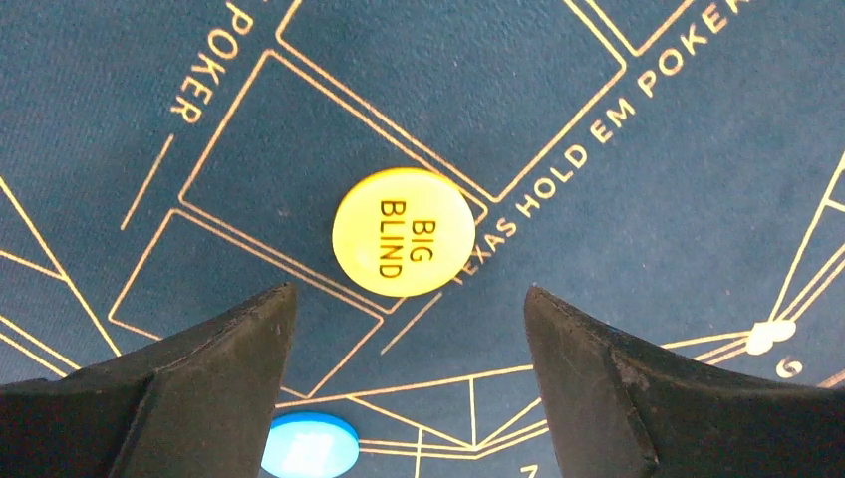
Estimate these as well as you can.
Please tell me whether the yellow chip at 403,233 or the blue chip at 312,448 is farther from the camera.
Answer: The blue chip is the farther one.
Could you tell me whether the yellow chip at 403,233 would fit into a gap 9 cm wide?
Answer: yes
